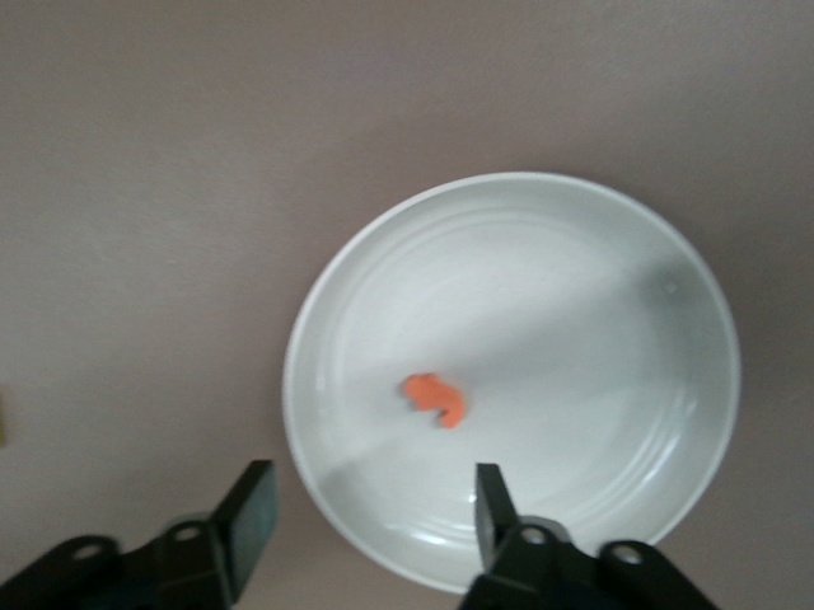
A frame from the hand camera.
Going by the hand-eye camera, the hand must shift toward the beige plate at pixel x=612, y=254 up.
With respect to the fingers, the beige plate is located on the right.
Moving straight along its axis, the tool tip reaches the level of the beige plate after 6.1 centimetres.
